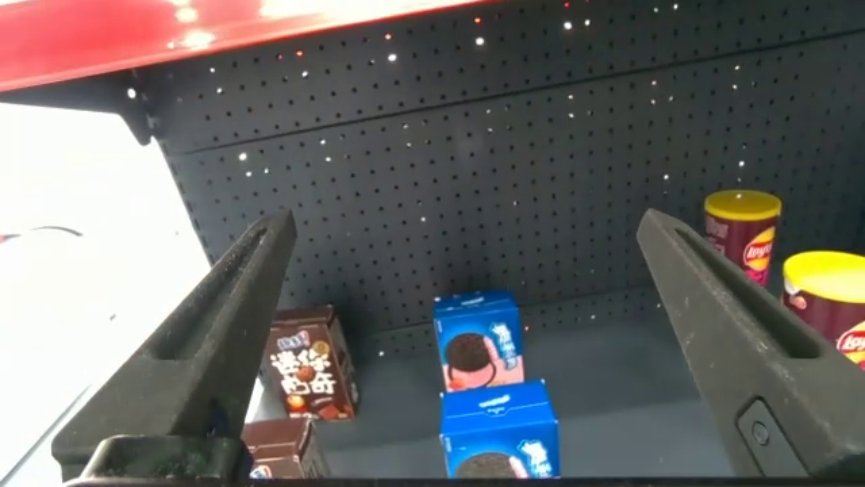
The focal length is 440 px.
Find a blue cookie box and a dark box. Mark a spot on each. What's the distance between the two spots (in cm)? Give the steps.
Blue cookie box: at (500, 420), depth ≈ 35.8 cm
Dark box: at (307, 360), depth ≈ 55.4 cm
Gap across the image ≈ 21.3 cm
Depth gap = 55.4 - 35.8 = 19.6 cm
Straight-line distance = √(gap across the image² + depth gap²) = √(21.3² + 19.6²) = 28.9 cm
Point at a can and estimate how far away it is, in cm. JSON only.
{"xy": [744, 210], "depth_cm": 48.2}
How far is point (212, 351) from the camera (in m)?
0.080
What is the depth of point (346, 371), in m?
0.580
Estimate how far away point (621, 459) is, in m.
0.468
